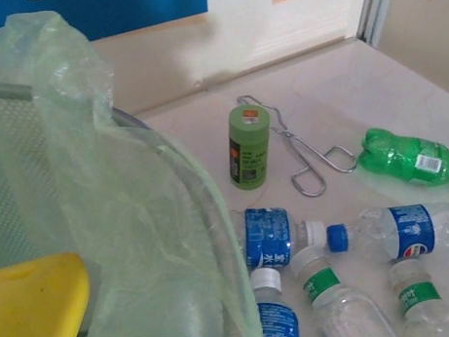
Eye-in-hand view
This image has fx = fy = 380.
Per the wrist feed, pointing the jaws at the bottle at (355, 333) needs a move down.
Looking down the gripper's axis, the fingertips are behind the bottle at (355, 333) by 15.3 cm.
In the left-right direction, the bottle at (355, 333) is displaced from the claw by 7.1 cm right.
